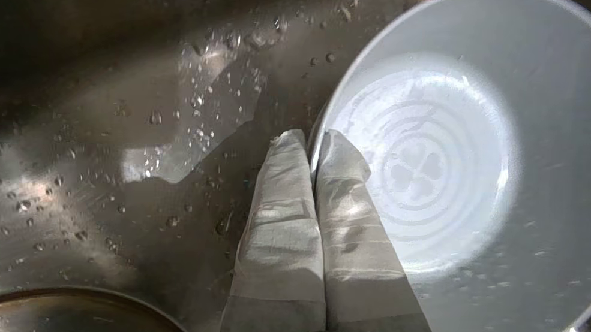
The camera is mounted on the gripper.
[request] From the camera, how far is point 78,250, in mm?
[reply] 129 millimetres
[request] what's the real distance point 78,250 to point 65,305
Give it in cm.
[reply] 1.9 centimetres
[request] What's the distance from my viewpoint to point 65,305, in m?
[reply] 0.124 metres
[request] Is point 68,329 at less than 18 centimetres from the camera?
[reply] yes
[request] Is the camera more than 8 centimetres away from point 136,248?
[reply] yes
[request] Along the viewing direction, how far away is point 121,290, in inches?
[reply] 5.3 inches
